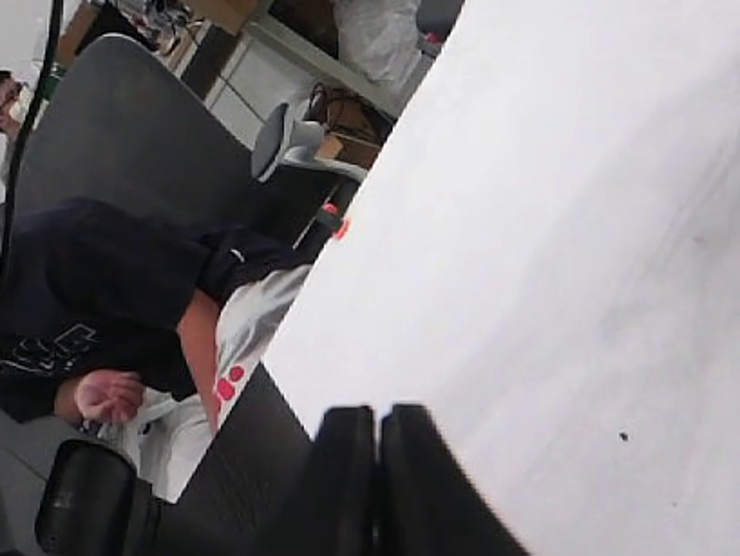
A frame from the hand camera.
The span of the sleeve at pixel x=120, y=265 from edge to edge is 22.8 cm.
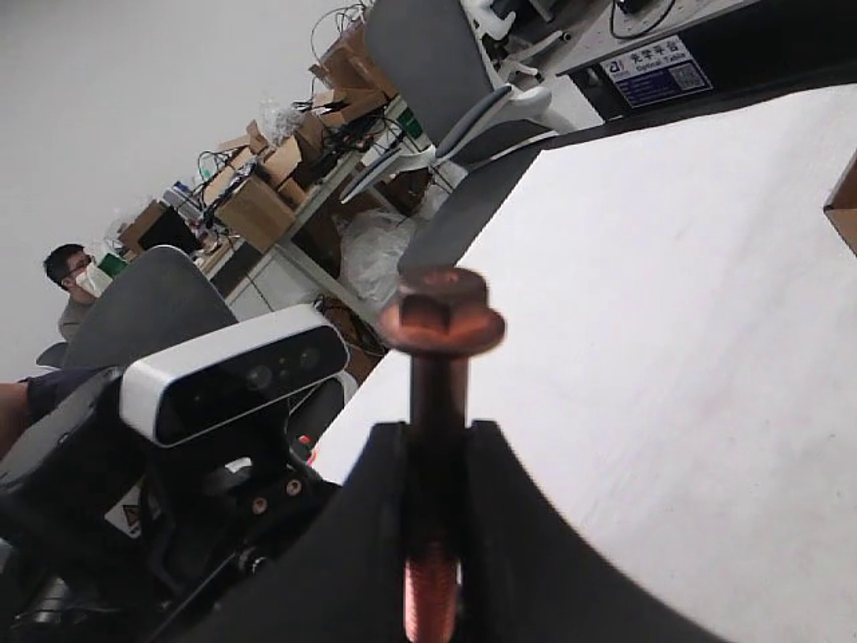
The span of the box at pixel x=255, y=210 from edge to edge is 19.3 cm.
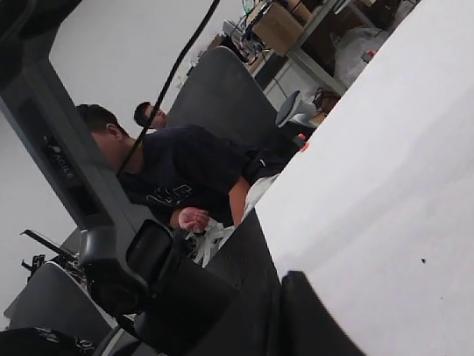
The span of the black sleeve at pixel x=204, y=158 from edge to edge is 23.0 cm.
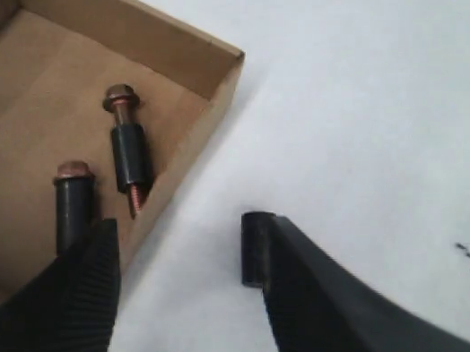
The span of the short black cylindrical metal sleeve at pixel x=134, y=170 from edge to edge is 1.8 cm.
